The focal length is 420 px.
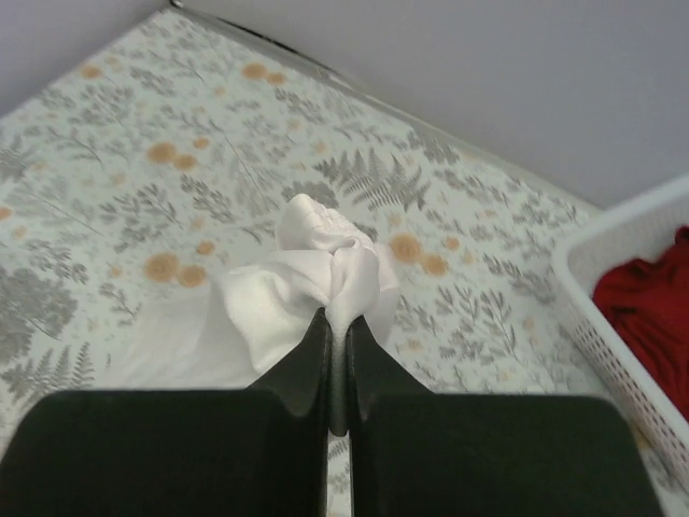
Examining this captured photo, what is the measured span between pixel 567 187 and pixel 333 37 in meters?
0.405

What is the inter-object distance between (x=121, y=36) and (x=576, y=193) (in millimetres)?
762

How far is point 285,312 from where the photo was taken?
0.158m

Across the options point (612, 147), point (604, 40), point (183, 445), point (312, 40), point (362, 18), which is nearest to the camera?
point (183, 445)

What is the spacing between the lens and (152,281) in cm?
48.5

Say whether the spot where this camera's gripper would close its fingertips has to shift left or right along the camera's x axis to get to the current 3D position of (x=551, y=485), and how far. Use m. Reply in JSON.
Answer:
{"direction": "right", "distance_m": 0.016}

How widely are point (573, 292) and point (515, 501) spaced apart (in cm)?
38.5

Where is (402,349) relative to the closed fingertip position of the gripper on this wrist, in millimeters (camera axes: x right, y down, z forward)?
(62, 72, 298)

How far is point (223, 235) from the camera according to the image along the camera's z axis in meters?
0.515

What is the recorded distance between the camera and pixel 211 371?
43.5cm

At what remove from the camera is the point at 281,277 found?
15.9cm

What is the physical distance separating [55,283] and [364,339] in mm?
504

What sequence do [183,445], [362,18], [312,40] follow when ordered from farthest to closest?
[312,40] > [362,18] > [183,445]

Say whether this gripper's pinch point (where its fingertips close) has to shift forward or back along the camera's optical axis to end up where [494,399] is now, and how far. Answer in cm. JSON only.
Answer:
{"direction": "back", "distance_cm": 11.5}

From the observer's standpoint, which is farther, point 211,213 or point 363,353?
point 211,213

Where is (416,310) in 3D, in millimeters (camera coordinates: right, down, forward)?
(79, 52, 468)

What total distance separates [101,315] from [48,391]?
0.089 meters

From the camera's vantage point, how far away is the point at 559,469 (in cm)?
3.0

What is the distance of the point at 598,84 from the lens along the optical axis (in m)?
0.459

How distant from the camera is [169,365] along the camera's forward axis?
0.439m

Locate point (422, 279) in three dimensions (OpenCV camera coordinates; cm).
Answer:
(8.9, 1.9, 48.7)

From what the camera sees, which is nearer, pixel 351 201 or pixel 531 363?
pixel 531 363

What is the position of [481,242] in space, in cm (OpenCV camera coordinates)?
(16.5, -2.5, 51.1)

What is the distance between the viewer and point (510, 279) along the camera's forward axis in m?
0.487

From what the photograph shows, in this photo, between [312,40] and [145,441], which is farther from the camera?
[312,40]

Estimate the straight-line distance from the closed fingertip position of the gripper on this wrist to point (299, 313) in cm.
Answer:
1.6

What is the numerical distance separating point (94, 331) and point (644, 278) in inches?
23.83
